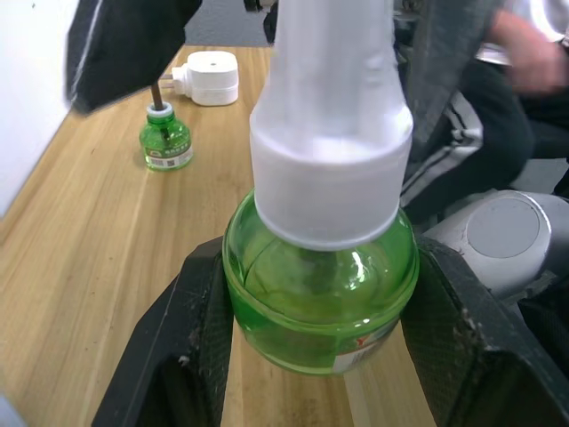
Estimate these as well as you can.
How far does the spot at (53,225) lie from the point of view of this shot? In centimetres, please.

About 24.0 cm.

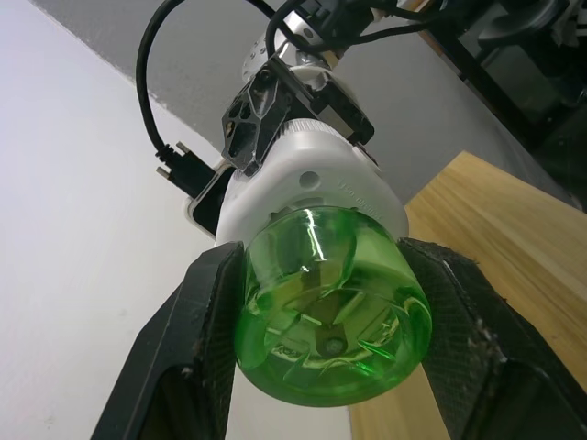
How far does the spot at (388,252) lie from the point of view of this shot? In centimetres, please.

About 7.7 cm.

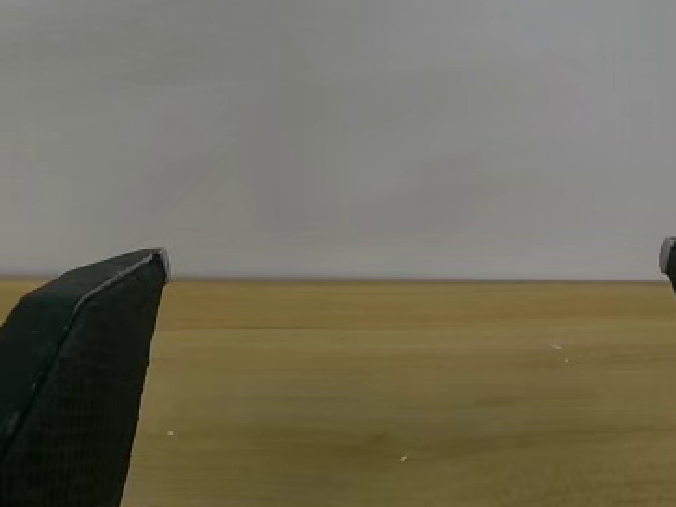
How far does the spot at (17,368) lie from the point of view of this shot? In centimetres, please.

About 6.8 cm.

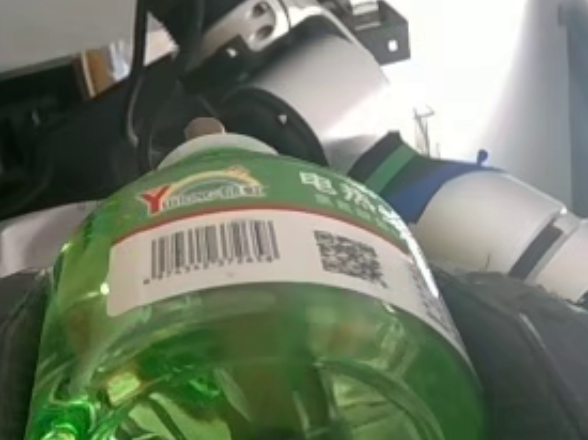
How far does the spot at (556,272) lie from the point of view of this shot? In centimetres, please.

About 31.9 cm.

